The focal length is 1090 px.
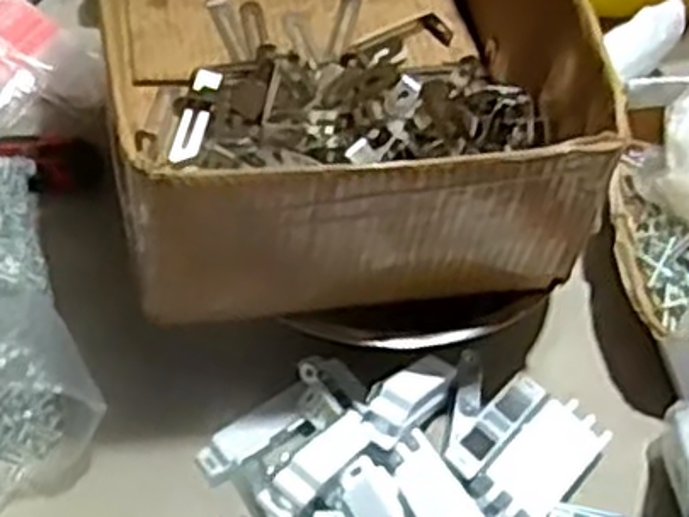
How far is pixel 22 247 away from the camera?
2.071 feet

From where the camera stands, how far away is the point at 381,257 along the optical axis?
1.881ft

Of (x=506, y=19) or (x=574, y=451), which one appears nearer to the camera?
(x=574, y=451)

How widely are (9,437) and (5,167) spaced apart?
185 mm

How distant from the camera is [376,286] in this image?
1.957 ft

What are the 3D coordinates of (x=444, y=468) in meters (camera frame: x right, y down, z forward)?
(0.053, 0.112, 0.586)

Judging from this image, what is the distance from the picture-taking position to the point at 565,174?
0.542 m

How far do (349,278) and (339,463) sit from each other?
9.8cm

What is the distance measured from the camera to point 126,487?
60.4cm

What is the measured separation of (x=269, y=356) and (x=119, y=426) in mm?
96

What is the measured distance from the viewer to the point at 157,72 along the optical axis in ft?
2.274

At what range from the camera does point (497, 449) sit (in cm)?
60.5

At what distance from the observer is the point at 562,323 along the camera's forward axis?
0.696 metres

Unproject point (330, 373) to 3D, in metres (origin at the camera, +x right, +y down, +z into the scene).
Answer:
(-0.008, 0.067, 0.636)

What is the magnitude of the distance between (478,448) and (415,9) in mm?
314

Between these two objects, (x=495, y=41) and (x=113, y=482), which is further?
(x=495, y=41)

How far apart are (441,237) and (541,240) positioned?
5.8cm

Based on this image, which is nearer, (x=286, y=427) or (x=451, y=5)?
(x=286, y=427)

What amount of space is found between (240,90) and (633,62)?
286 millimetres

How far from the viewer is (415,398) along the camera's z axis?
58.4cm

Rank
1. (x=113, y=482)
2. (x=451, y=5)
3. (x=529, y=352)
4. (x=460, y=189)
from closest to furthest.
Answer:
1. (x=460, y=189)
2. (x=113, y=482)
3. (x=529, y=352)
4. (x=451, y=5)

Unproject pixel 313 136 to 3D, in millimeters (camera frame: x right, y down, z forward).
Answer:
(-18, -72, 646)

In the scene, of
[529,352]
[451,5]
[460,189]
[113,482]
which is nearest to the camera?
[460,189]
